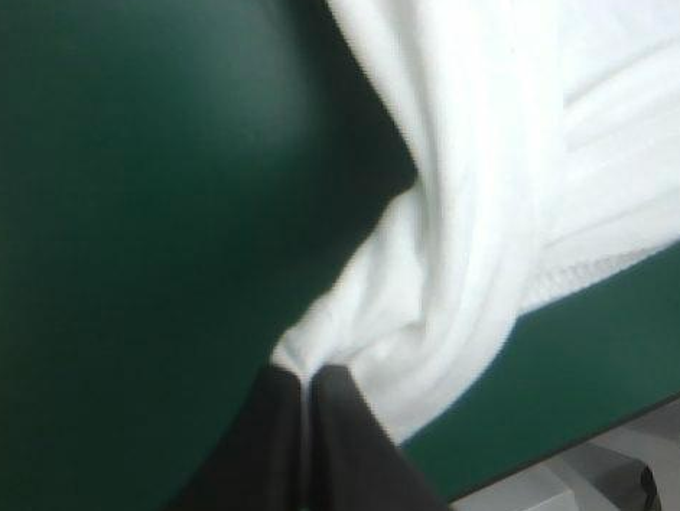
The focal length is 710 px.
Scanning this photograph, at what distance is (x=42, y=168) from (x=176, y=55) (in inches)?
1.58

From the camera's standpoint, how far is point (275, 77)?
0.547ft

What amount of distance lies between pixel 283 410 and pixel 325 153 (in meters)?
0.090

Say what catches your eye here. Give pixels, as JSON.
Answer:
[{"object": "gathered cloth", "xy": [425, 337]}]

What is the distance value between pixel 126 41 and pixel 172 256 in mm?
52

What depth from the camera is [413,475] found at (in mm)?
85

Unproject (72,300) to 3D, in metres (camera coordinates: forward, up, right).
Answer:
(0.171, -0.011, -0.065)

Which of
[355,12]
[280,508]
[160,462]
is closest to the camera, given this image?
[280,508]

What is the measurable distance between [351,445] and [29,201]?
4.27 inches

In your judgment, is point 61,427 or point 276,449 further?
point 61,427

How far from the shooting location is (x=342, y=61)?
170 mm

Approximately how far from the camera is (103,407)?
0.598 feet

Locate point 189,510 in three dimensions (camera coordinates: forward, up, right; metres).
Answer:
(0.076, -0.027, -0.016)

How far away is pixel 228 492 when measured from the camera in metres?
0.079

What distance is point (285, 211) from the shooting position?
6.99 inches

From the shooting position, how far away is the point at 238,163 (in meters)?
0.171

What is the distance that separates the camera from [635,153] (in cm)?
19.2

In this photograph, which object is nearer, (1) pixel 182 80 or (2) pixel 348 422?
(2) pixel 348 422
